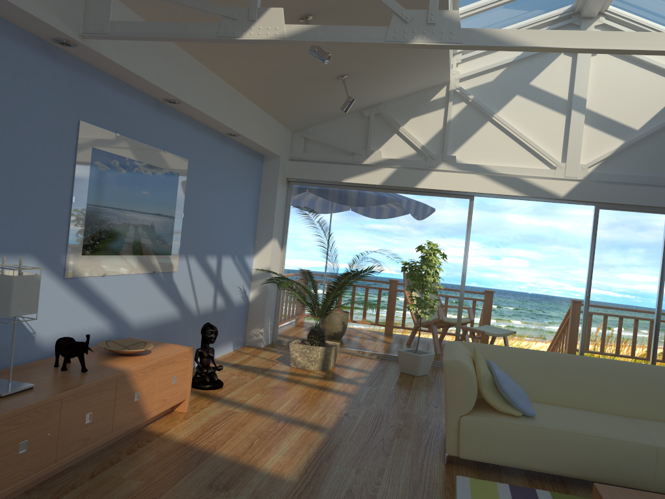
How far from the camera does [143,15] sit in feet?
11.7

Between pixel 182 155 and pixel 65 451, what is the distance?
262cm

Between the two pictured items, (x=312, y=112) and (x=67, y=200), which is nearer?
(x=67, y=200)

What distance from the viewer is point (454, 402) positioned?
11.4 feet

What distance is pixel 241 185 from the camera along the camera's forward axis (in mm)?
6029

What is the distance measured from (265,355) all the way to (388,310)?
1527mm

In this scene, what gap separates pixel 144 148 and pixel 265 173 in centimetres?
257

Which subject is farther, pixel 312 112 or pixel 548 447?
pixel 312 112

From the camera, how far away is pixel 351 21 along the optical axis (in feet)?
14.5

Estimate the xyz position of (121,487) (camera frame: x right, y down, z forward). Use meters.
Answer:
(-1.02, 1.15, 2.78)

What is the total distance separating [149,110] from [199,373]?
2112 millimetres

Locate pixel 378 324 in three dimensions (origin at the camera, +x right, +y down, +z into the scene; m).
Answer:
(0.54, 0.88, 6.75)

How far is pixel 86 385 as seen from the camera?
284 centimetres

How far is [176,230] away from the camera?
4.71 m

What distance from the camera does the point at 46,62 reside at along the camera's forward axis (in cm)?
310

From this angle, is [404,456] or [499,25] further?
[499,25]

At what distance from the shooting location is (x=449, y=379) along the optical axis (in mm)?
3498

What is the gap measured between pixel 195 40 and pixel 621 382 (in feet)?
11.2

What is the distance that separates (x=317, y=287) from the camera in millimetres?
6909

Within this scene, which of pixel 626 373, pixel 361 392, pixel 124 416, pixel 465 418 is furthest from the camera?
pixel 361 392

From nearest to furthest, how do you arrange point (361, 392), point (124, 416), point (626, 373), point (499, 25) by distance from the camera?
point (124, 416) < point (626, 373) < point (361, 392) < point (499, 25)

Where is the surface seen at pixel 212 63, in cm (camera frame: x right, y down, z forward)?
(-94, -145, 449)

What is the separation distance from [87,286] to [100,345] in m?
0.40
